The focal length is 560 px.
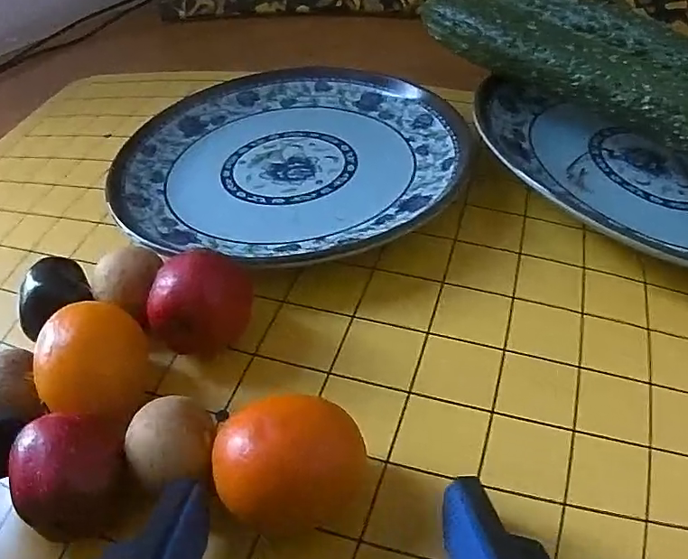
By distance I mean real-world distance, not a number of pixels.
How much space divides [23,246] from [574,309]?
8.62 inches

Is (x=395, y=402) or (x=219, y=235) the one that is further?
(x=219, y=235)

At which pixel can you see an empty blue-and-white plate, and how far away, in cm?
(283, 176), 22.3 cm

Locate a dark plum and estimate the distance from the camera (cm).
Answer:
(54, 293), 15.6 cm

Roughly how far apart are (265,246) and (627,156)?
167mm

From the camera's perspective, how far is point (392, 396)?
0.495 ft

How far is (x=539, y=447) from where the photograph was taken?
0.137 m

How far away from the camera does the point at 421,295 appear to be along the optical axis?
0.178 m

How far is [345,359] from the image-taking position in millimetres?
161

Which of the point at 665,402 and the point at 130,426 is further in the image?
the point at 665,402

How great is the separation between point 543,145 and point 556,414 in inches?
5.25

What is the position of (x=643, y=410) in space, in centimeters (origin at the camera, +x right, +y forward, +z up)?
(8.7, 14.2, -3.6)

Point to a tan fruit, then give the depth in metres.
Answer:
(170,441), 0.119 metres

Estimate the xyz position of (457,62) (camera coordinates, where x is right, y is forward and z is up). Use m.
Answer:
(0.070, 0.325, 0.136)

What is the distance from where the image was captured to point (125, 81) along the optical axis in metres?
0.332

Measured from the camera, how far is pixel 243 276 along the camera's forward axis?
0.155 metres

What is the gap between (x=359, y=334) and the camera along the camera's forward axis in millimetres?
167

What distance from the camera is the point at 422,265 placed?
18.8 cm

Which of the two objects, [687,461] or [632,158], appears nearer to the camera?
[687,461]

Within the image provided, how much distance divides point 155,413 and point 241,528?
1.39 inches
